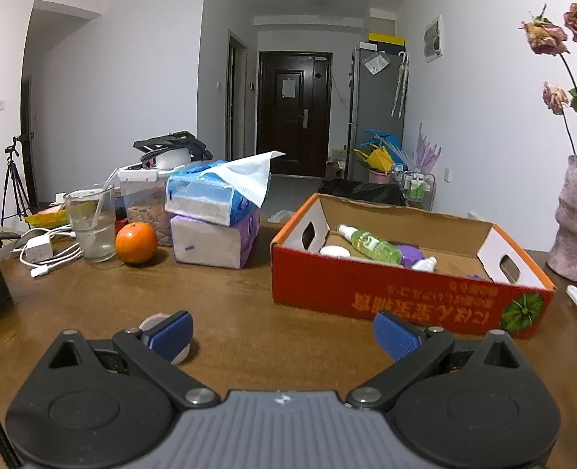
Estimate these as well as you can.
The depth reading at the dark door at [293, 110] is 14.2 ft.
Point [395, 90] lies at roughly 8.2 ft from the camera.
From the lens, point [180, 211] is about 1.2 ft away.
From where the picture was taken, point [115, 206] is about 1.4 ft away.
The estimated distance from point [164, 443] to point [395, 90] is 10.2 ft.
